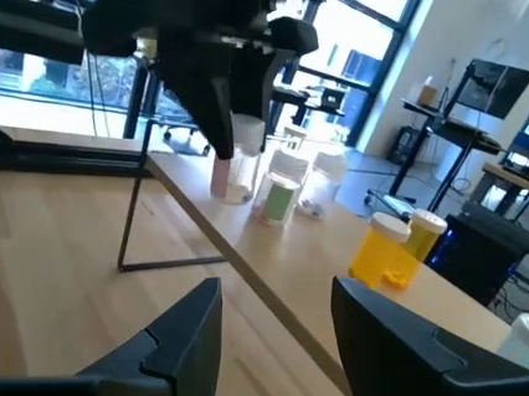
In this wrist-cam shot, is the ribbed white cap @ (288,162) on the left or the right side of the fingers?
right
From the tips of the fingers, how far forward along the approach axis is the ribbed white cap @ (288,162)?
23.0 cm
